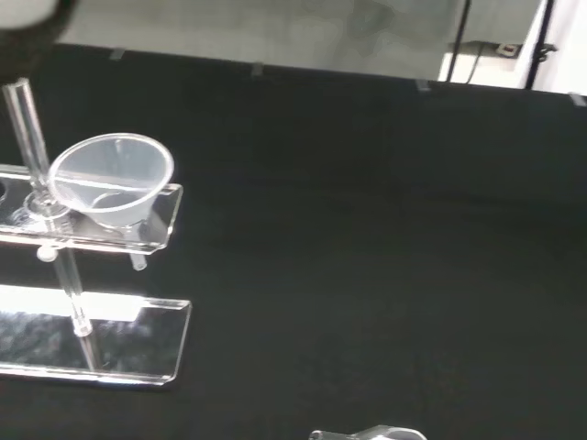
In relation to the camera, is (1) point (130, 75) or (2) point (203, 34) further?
(2) point (203, 34)

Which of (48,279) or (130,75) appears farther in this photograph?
(130,75)

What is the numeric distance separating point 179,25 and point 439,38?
483 mm

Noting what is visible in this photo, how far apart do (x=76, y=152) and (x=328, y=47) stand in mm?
722

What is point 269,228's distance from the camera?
70.0cm

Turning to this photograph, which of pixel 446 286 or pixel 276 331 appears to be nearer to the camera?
pixel 276 331

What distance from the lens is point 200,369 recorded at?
54.7 cm

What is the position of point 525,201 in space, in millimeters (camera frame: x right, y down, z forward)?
(320, -28, 789)

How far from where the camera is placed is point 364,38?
3.452ft

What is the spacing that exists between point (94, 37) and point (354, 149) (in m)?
0.574

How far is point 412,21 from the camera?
3.379 ft

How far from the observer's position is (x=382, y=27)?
1038 millimetres

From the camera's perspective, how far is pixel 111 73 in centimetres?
93.5

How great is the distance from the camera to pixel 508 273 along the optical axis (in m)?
0.683

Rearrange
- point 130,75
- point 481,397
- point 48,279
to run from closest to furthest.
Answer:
point 481,397 → point 48,279 → point 130,75

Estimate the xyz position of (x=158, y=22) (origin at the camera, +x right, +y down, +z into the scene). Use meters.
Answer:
(-0.255, -0.369, 1.046)

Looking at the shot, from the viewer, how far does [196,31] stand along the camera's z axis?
3.457 feet

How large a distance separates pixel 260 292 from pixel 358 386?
0.149m

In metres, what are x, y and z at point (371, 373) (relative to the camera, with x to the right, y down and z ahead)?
(0.075, 0.153, 0.563)

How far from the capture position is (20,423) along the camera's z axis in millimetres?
493

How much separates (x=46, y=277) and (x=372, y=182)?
1.419 ft

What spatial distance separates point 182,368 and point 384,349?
0.675 ft

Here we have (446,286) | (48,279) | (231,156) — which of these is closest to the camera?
(48,279)
